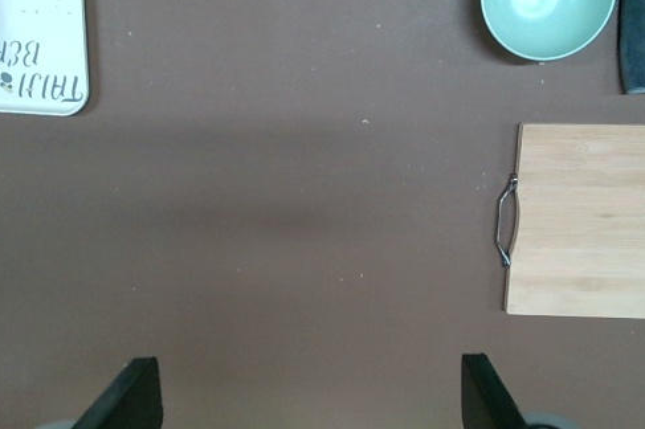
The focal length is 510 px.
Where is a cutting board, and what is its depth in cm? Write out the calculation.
Pixel: (617, 233)
Endpoints: (636, 316), (642, 126)
Size in pixels = sqrt((642 - 636)**2 + (316 - 126)**2) = 190 px
Real size ~ 23.6 cm
Distance from the camera = focal length * real size / size in pixels = 510 * 23.6 / 190 = 63.3 cm
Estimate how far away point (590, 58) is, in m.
0.572
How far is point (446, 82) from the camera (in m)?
0.587
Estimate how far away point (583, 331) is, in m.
0.643
